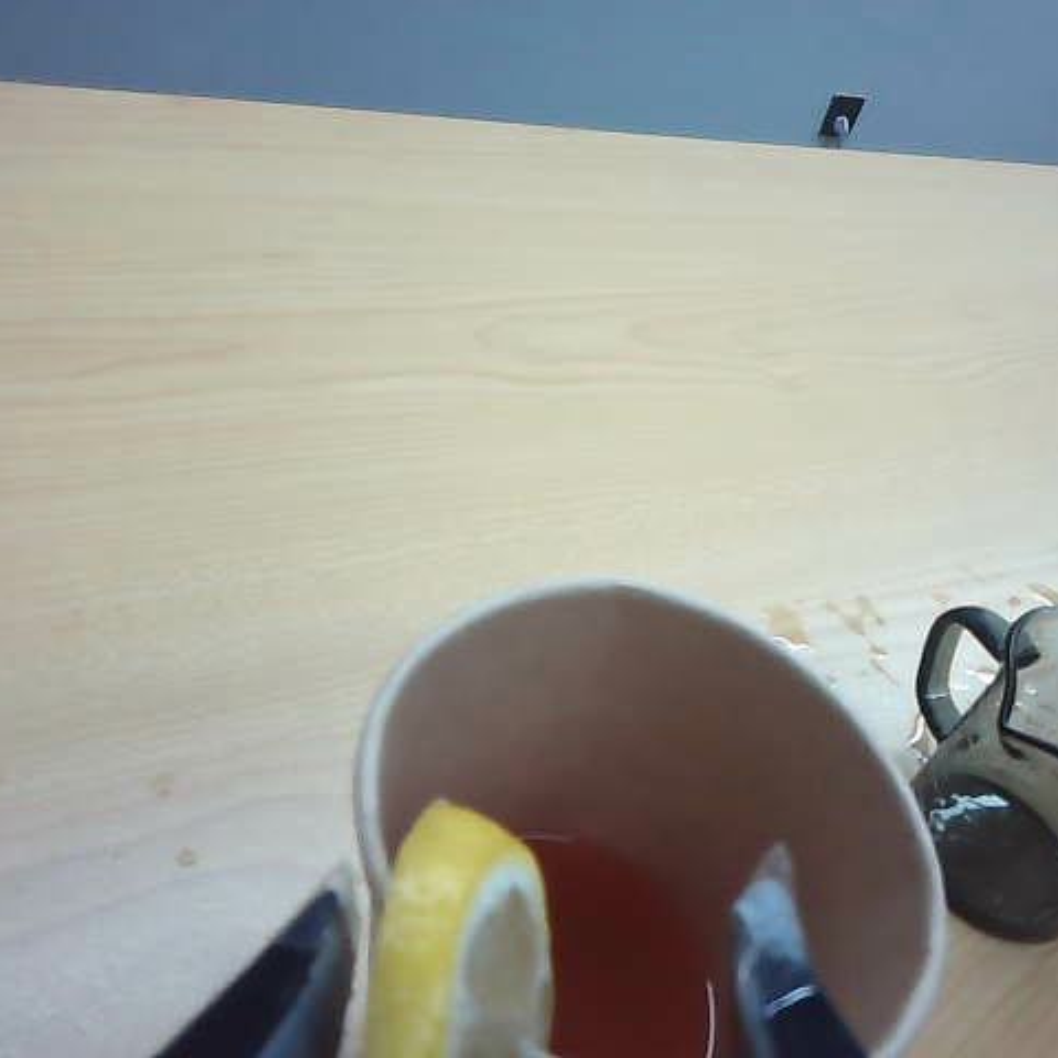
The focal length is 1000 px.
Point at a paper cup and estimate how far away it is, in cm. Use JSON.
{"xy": [611, 715], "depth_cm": 16.3}
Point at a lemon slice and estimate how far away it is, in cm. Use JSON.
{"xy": [461, 968], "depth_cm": 9.3}
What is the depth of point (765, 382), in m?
0.401
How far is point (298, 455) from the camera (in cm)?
29.0
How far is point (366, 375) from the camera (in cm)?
32.7
